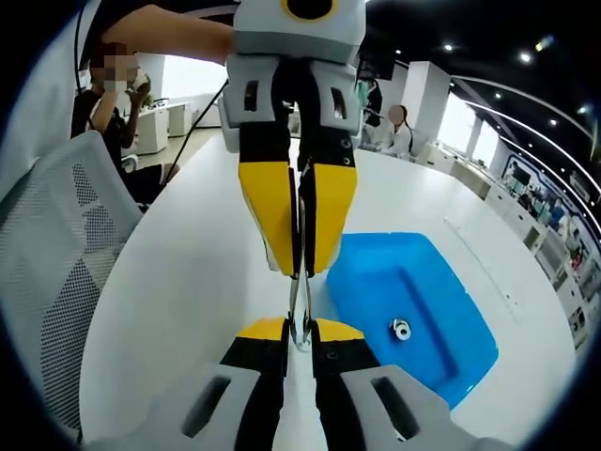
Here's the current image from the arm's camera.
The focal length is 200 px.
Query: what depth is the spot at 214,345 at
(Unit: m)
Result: ~0.125 m
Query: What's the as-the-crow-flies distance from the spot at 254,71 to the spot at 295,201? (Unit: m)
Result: ~0.081 m
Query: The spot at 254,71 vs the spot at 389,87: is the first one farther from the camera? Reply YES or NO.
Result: NO
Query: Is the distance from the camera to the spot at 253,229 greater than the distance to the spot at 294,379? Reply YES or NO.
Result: YES
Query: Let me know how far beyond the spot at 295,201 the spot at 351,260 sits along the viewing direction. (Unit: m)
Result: ~0.107 m
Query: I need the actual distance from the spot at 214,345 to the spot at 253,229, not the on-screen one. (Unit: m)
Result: ~0.147 m
